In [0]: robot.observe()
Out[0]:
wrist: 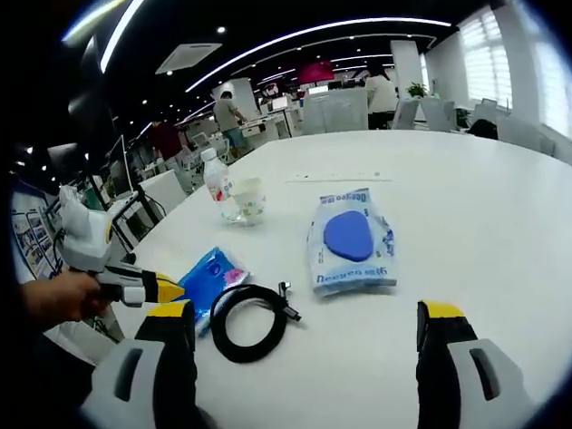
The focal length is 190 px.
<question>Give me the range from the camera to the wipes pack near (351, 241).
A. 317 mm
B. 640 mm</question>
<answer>A.</answer>
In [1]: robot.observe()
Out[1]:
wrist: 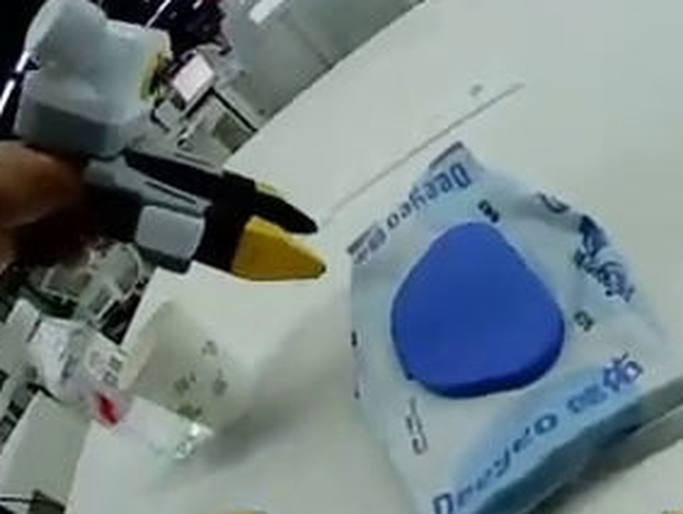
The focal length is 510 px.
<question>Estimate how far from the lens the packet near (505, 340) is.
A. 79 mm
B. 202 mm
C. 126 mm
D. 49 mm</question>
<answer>B.</answer>
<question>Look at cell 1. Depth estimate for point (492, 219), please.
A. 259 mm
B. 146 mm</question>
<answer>A.</answer>
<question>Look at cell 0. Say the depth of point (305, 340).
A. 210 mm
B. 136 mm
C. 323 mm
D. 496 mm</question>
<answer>A.</answer>
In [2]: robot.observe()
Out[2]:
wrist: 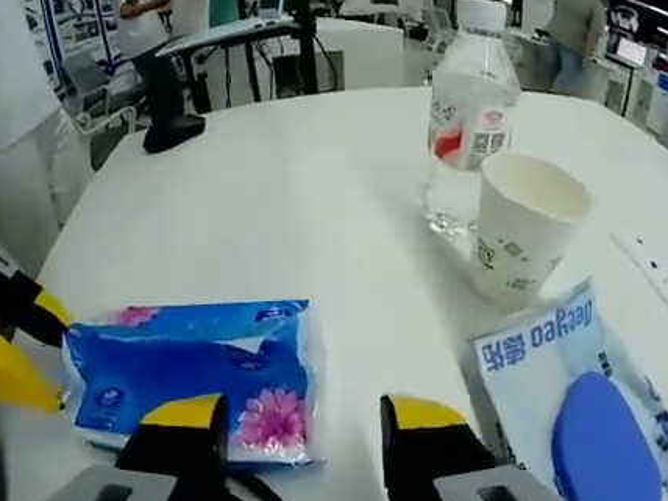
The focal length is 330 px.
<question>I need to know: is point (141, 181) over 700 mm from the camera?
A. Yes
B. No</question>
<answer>B.</answer>
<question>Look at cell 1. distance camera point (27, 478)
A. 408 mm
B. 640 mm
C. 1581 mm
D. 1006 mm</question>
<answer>C.</answer>
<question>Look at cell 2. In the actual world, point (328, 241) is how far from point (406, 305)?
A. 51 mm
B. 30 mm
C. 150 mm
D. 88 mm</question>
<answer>D.</answer>
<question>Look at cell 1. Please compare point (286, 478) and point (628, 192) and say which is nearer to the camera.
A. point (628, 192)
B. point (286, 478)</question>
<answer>A.</answer>
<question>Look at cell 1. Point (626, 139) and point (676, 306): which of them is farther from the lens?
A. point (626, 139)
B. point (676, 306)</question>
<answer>A.</answer>
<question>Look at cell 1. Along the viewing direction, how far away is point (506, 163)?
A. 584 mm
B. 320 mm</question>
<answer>B.</answer>
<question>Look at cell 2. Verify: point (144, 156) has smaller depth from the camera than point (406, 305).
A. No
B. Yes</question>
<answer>A.</answer>
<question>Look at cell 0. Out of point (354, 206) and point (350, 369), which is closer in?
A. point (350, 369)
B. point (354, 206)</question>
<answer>A.</answer>
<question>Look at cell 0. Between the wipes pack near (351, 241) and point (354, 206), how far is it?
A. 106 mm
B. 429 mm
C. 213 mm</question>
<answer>A.</answer>
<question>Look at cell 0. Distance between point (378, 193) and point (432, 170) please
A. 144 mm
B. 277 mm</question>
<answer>B.</answer>
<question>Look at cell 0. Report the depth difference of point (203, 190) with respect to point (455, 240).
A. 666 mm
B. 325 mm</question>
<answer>A.</answer>
